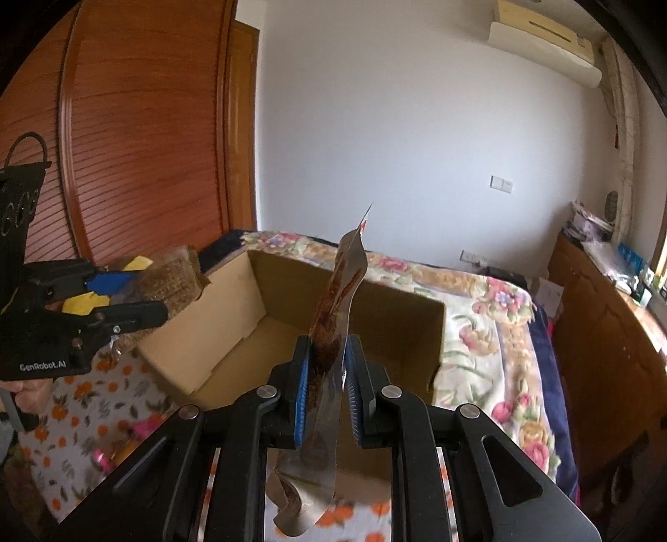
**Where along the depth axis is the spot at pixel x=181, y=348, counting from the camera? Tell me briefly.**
Looking through the camera, the spot at pixel x=181, y=348 is about 0.284 m away.

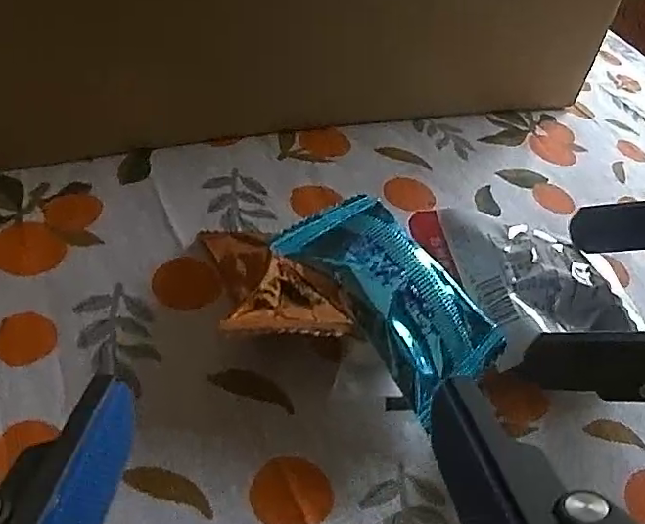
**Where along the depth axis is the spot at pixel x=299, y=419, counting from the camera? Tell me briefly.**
Looking through the camera, the spot at pixel x=299, y=419 is about 0.157 m away.

